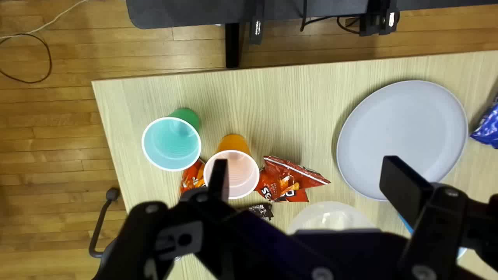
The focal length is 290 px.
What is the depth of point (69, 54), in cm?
132.4
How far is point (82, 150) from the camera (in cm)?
151.2
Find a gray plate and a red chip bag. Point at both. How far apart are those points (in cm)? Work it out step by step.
Gray plate: pixel (405, 128), depth ≈ 57.7 cm
Red chip bag: pixel (288, 181), depth ≈ 55.7 cm
Gap across the image ≈ 26.1 cm
Depth gap = 57.7 − 55.7 = 2.0 cm
Total distance = √(gap across the image² + depth gap²) = √(26.1² + 2.0²) = 26.2 cm
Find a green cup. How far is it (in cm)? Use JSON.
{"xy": [171, 142], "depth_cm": 52.0}
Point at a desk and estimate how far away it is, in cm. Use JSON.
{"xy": [272, 97], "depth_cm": 55.0}
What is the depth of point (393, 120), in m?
0.57
